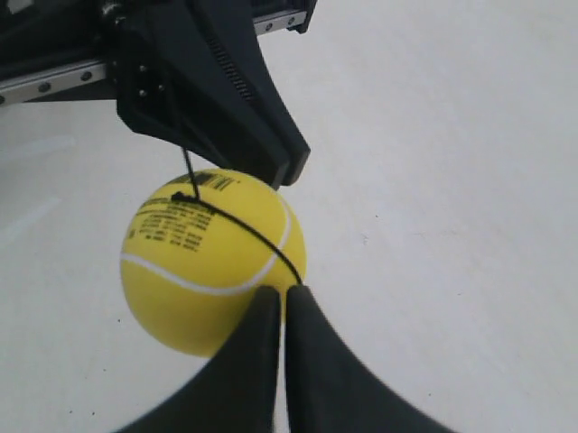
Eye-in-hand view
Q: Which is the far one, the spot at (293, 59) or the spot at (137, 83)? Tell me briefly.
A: The spot at (293, 59), I'd say.
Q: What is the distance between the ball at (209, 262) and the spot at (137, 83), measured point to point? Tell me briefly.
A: Best guess: 83 mm.
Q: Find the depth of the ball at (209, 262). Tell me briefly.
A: Around 113 mm.
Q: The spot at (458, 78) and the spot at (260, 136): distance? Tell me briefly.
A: Just about 365 mm.
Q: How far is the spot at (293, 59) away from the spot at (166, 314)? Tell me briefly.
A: Roughly 409 mm.
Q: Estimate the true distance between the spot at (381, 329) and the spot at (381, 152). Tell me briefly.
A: 161 mm or so.
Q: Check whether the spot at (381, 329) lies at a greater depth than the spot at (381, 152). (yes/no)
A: no
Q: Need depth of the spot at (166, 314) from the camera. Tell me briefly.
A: Maybe 114 mm.
